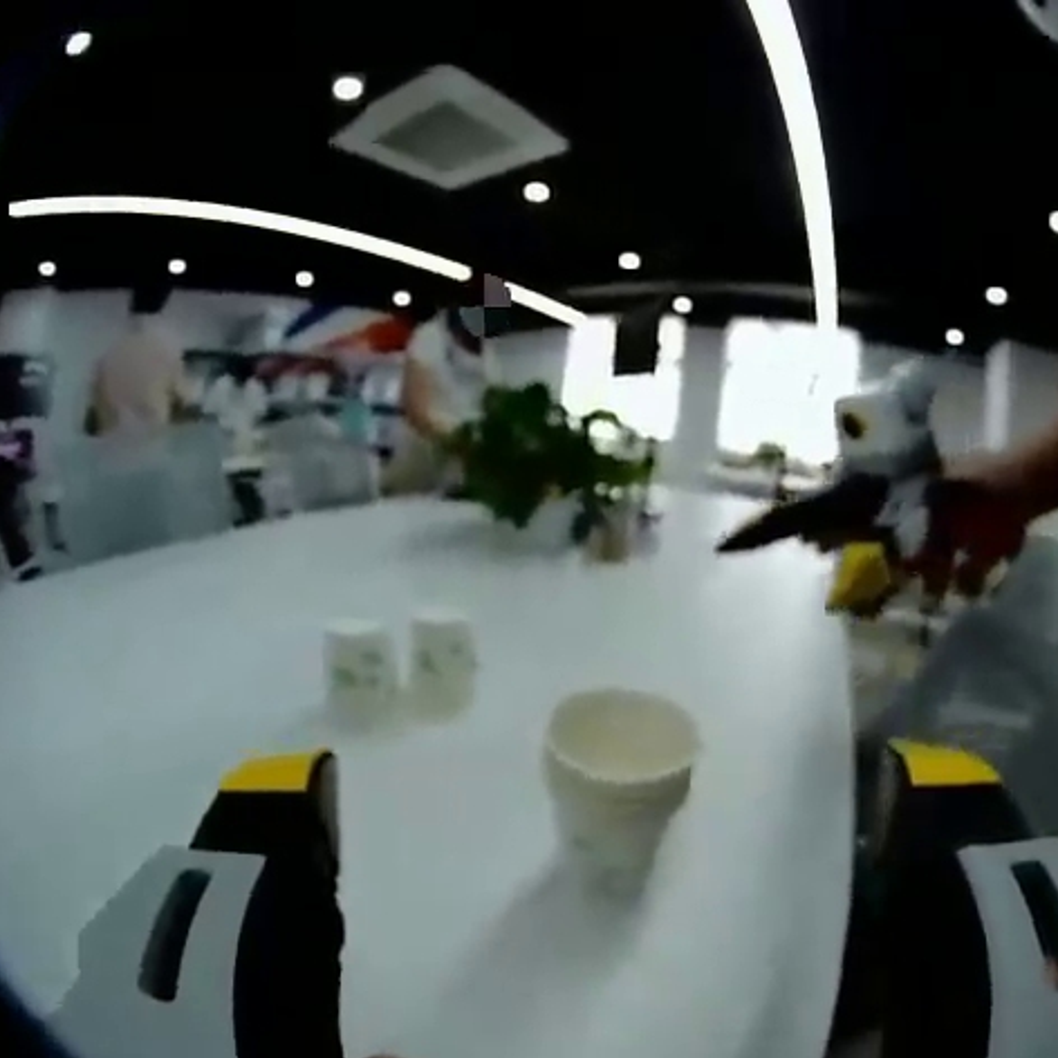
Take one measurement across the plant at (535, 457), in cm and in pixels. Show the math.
Real span ≈ 32.1 cm
Edges: (461, 425), (619, 494)
Span in pixels = √((619 - 461)² + (494 - 425)²) = 172 px
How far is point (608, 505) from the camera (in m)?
0.882
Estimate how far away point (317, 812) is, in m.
0.073
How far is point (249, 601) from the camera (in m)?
0.532
